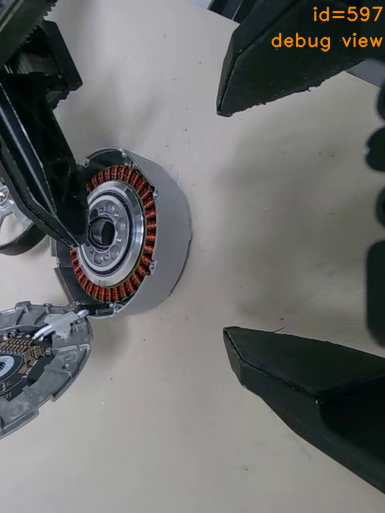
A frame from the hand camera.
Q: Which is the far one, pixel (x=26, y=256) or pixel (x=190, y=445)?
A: Pixel (x=26, y=256)
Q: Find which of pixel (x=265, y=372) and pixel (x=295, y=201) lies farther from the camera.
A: Pixel (x=295, y=201)
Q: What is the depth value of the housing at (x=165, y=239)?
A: 14.1 centimeters
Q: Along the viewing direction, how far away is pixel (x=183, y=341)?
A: 15.9 centimeters
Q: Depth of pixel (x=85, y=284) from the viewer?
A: 17.3 centimeters
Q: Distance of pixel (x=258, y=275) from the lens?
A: 13.9 centimeters
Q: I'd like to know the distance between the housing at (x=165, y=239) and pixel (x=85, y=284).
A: 6.1 centimeters
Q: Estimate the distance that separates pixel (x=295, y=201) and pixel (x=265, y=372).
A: 8.4 centimeters
